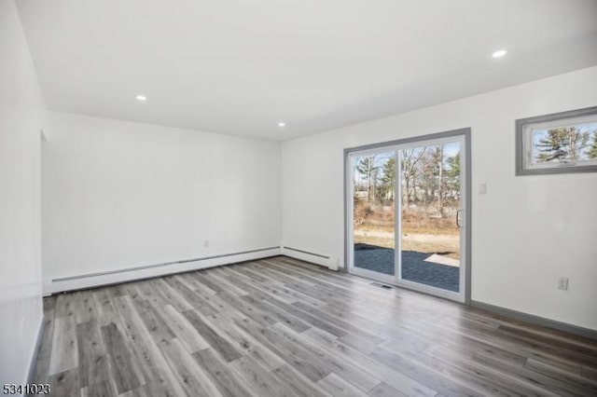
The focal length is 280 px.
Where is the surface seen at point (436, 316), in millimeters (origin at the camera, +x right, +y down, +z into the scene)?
(1553, 1332, 3117)

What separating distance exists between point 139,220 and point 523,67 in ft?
17.3

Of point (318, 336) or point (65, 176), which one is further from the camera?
point (65, 176)

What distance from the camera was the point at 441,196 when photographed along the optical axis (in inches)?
148

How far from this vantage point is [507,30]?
6.51 ft

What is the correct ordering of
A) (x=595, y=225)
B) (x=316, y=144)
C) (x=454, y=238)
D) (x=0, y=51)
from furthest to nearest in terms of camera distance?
(x=316, y=144) > (x=454, y=238) > (x=595, y=225) > (x=0, y=51)

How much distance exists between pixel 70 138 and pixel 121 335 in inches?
115

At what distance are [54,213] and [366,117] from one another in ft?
15.4

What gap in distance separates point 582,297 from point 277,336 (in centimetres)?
296

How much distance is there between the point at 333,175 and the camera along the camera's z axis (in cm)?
512

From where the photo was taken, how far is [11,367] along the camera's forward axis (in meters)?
1.57

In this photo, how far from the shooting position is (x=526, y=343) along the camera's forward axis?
2.54 m

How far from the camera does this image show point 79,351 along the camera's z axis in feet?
7.95

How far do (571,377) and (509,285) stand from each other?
3.70 feet

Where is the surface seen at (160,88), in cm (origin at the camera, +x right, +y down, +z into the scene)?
(-153, -122, 306)

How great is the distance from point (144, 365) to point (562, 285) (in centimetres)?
395

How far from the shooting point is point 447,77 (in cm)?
281

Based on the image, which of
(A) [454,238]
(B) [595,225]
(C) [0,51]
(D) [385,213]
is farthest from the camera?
(D) [385,213]

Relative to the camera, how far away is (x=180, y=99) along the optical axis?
11.1 feet

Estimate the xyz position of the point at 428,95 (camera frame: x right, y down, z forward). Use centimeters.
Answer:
(156, -123, 331)

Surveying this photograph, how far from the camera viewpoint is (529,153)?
2990 millimetres

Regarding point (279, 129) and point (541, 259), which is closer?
point (541, 259)
